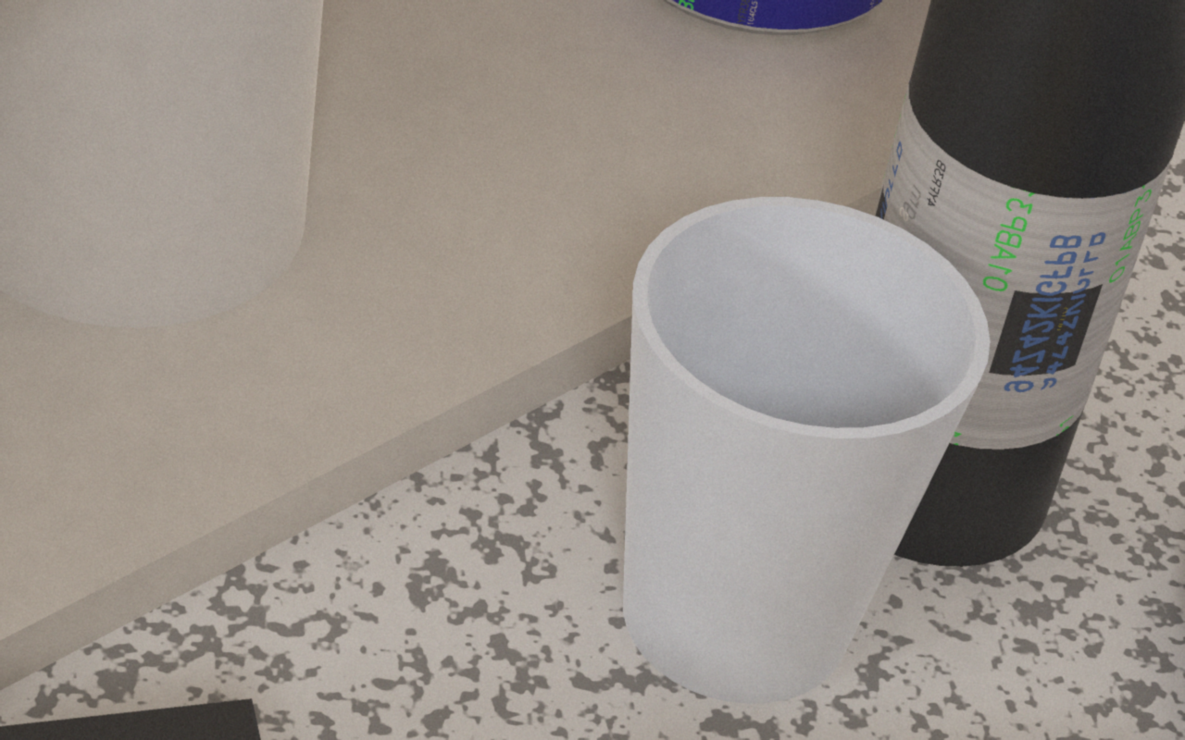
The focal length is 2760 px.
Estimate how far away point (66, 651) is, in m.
0.607
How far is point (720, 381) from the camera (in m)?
0.630
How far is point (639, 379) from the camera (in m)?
0.578
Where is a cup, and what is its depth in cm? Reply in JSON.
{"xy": [759, 493], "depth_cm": 56.7}
